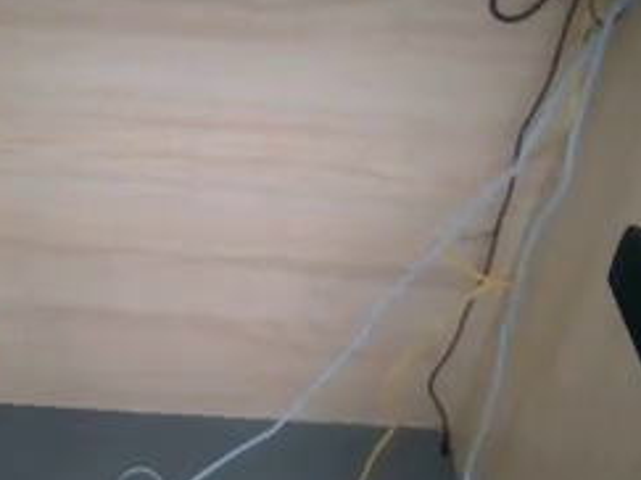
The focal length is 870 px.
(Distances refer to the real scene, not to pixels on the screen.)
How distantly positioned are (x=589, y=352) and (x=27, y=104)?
2.099 ft

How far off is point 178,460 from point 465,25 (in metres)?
0.690

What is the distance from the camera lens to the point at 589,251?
90.8 cm

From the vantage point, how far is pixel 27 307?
3.657ft

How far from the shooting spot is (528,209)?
103.1 cm

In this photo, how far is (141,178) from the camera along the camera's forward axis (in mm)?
1002

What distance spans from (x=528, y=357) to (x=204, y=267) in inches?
15.84

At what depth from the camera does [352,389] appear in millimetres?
1233

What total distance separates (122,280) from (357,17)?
443 millimetres

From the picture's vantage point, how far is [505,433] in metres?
1.082

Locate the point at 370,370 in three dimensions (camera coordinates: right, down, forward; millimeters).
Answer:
(67, 183, 1213)

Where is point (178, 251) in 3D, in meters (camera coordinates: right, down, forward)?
(-0.178, 0.016, 1.073)

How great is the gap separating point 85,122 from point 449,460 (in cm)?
69.1

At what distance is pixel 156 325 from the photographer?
1.149 metres

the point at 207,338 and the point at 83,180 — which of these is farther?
the point at 207,338

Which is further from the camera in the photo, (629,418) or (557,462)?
(557,462)

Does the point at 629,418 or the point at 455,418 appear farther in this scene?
the point at 455,418

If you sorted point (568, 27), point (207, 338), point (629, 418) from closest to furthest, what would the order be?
point (629, 418), point (568, 27), point (207, 338)

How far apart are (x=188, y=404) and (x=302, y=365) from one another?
0.601ft

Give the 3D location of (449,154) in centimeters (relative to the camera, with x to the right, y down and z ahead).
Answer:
(14.2, -9.4, 101.0)

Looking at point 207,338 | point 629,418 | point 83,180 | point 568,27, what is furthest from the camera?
point 207,338

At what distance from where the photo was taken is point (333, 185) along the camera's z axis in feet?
3.374

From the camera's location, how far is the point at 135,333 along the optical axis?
115.7cm
